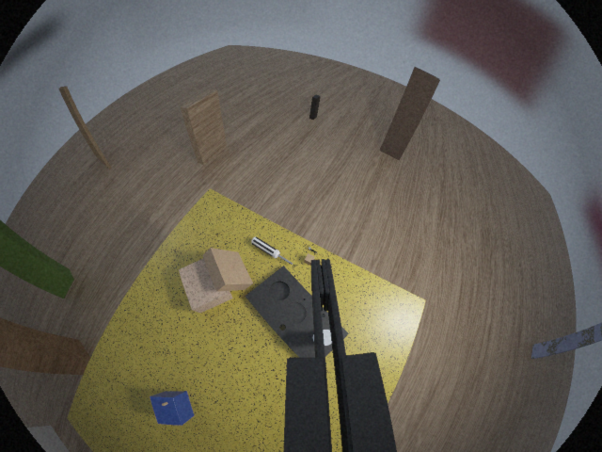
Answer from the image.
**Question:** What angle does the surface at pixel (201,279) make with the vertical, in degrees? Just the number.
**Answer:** 90

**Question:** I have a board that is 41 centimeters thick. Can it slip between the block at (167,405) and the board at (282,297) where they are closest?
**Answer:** nope

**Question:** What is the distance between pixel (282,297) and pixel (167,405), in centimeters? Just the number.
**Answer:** 36

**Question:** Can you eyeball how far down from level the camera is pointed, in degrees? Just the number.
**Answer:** 60

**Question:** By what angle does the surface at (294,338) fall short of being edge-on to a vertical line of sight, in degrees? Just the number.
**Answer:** 90

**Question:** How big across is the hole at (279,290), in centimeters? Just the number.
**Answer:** 5

